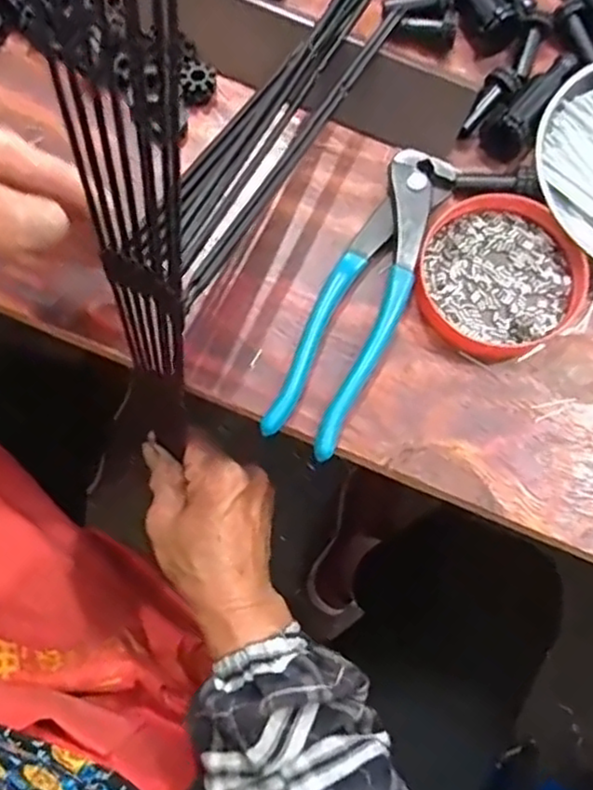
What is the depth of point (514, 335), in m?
0.333
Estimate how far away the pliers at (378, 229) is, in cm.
33.8
